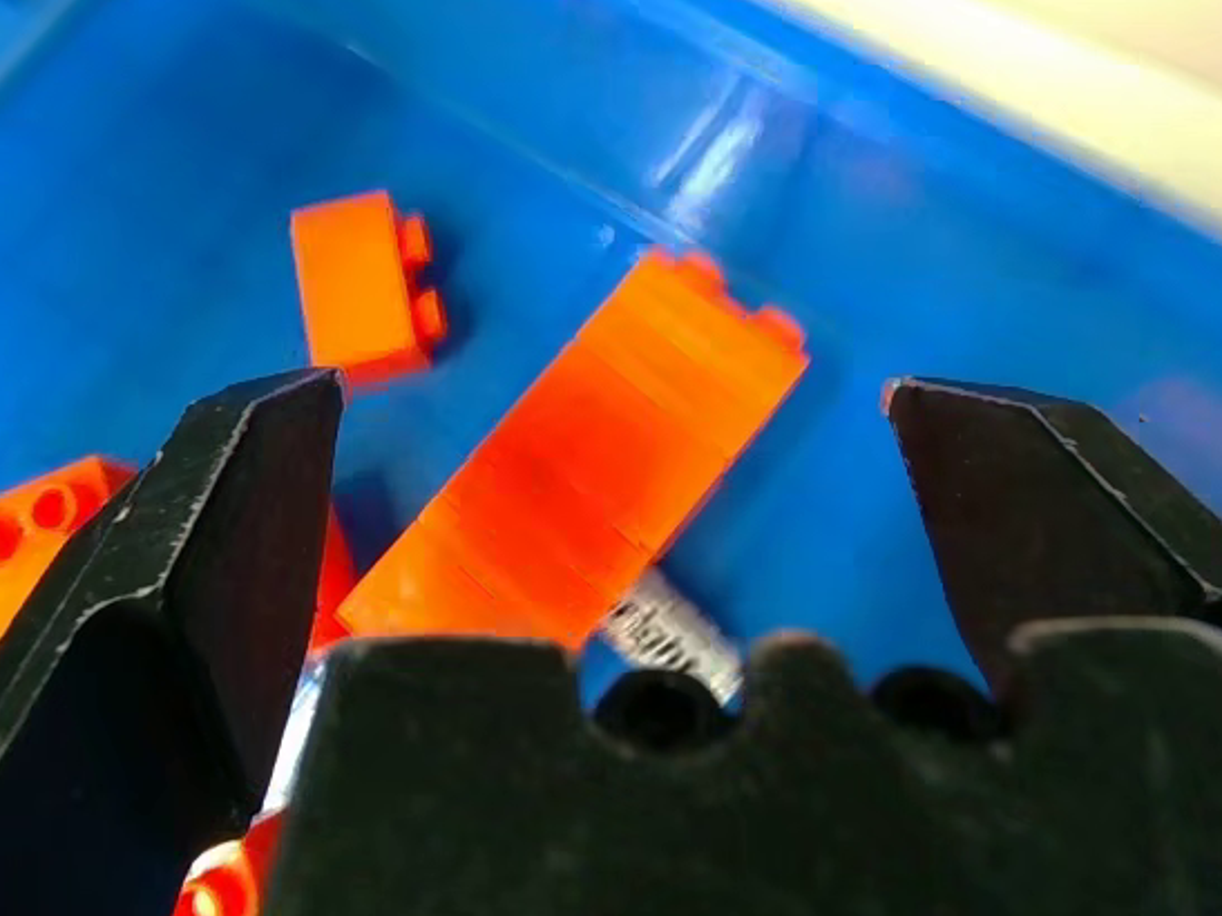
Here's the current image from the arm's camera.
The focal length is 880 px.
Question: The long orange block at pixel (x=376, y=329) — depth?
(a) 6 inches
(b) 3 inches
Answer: a

